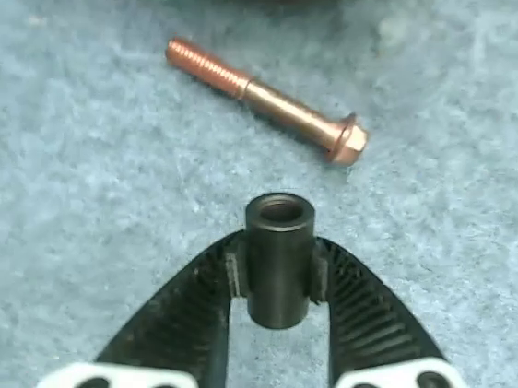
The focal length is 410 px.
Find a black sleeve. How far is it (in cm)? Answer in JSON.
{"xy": [280, 263], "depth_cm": 10.9}
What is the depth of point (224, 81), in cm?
14.2
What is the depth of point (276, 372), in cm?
18.9
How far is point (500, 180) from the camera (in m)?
0.160
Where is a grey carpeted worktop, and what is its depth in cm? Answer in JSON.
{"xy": [479, 223], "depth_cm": 16.6}
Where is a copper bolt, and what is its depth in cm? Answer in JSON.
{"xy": [267, 102], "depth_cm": 14.3}
